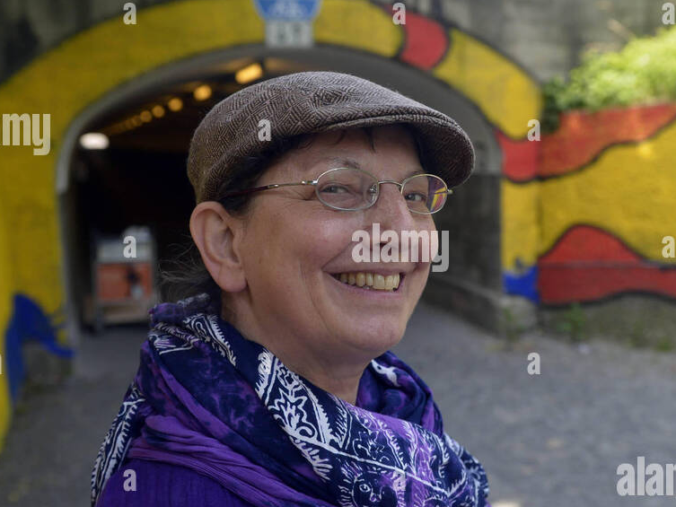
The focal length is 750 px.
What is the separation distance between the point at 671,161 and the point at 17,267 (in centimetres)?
678

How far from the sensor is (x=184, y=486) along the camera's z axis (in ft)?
3.91

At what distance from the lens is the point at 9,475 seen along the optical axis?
528 centimetres

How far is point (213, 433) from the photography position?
4.08 ft

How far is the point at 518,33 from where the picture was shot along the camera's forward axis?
8.97m

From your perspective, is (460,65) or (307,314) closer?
(307,314)

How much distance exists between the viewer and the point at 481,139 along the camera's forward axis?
30.0 ft

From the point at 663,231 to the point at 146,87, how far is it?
5878mm

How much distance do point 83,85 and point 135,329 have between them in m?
4.92

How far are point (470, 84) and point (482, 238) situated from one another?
1948mm

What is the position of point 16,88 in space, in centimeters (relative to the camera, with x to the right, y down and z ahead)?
(-302, -155, 749)

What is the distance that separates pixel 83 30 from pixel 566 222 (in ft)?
18.6

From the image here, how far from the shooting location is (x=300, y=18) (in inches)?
321

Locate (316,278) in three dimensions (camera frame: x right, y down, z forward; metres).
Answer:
(-0.04, 0.05, 1.35)

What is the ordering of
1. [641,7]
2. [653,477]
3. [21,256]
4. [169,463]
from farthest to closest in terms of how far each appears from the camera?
[641,7] > [21,256] > [653,477] > [169,463]

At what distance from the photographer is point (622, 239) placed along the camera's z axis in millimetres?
8362

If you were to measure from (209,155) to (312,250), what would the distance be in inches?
10.7

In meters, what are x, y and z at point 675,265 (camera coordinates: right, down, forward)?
(3.64, 0.12, 7.86)

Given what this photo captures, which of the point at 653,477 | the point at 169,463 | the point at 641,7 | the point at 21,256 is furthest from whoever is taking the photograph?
the point at 641,7

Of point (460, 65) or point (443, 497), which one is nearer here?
point (443, 497)

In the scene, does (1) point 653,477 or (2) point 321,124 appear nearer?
(2) point 321,124

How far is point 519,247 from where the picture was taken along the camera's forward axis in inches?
361

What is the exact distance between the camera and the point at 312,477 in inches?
49.8
